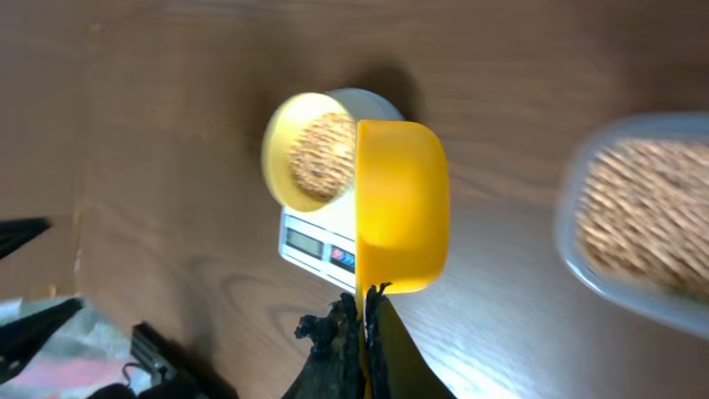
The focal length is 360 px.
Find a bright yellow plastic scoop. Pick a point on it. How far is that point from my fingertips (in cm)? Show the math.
Where the fingertips would meet: at (350, 329), depth ≈ 9.5 cm
Bright yellow plastic scoop: at (402, 186), depth ≈ 11.4 cm
Forward = object depth − fingertip depth = 11.4 − 9.5 = 1.9 cm
Right of the fingertips ≈ 1.7 cm
Down from the fingertips ≈ -3.8 cm
Distance = √(forward² + right² + down²) = √(1.9² + 1.7² + (-3.8)²) = 4.6 cm
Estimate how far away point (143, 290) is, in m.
0.711
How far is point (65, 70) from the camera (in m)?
0.802
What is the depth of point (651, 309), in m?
0.218
